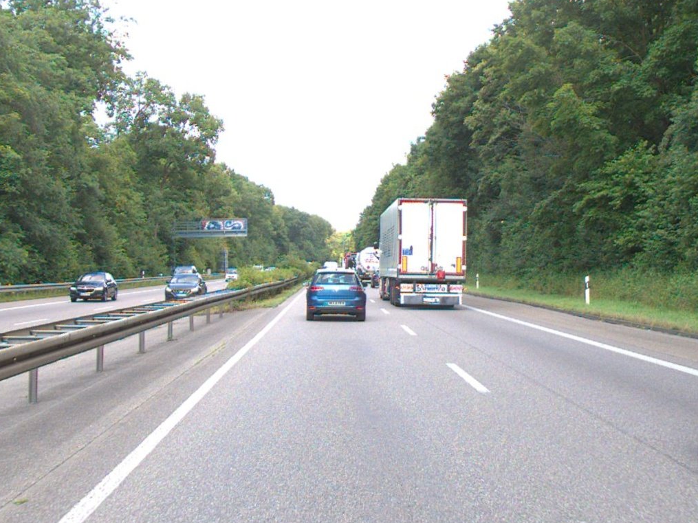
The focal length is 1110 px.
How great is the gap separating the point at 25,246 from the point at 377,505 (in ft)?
187

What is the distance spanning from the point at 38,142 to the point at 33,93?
305cm

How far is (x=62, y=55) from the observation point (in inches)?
3142

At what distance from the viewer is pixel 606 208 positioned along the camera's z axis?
46.1m

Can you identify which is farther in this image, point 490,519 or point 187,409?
point 187,409

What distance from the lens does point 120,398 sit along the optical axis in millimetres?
13177

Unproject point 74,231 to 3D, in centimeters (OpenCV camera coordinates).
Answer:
(-1763, -186, 7150)

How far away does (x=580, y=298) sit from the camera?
4301 centimetres

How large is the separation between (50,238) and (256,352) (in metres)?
51.4

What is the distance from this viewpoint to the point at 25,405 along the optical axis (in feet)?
44.7

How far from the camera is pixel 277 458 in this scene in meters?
9.00

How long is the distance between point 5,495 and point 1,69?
6321cm

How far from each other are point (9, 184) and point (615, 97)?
32.1 meters

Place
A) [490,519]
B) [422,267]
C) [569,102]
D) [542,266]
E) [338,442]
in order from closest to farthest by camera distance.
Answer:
1. [490,519]
2. [338,442]
3. [422,267]
4. [569,102]
5. [542,266]

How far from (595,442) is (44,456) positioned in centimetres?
471

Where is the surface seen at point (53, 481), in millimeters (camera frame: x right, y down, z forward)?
(-2107, 1498, 7939)

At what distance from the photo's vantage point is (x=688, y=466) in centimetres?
870

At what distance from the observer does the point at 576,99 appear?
4576 centimetres

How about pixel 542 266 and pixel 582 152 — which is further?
pixel 542 266

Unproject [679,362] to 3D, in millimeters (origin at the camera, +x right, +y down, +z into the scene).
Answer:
(5481, 1594, 18353)

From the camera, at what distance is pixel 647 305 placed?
34.9 metres

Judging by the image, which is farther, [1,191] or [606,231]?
[1,191]

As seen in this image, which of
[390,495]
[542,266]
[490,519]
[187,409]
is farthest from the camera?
[542,266]
